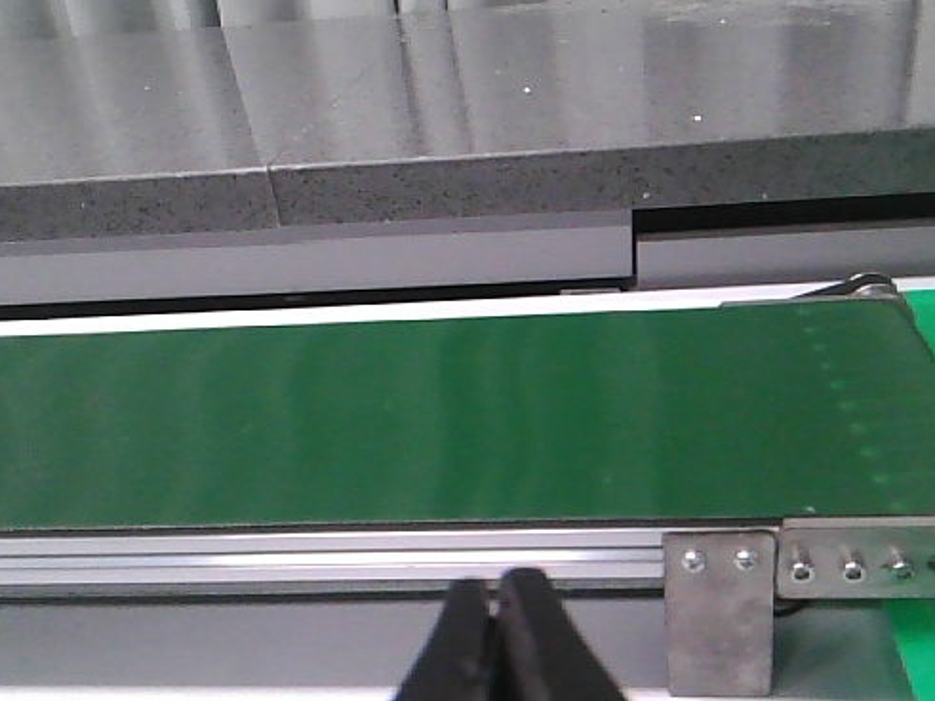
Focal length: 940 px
Prompt: For a two-finger grasp, how wide is the metal end bracket seen at <724, 610>?
Response: ~3.3 centimetres

Prompt: i need the depth for the metal end bracket seen at <724, 610>
Response: ~29.6 centimetres

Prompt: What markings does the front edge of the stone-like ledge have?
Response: It is covered in small dark speckles.

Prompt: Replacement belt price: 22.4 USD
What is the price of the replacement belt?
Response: 22.4 USD

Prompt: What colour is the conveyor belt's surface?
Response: The conveyor belt's surface is green.

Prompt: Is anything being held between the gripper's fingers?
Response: No, there is nothing between the gripper's fingers.

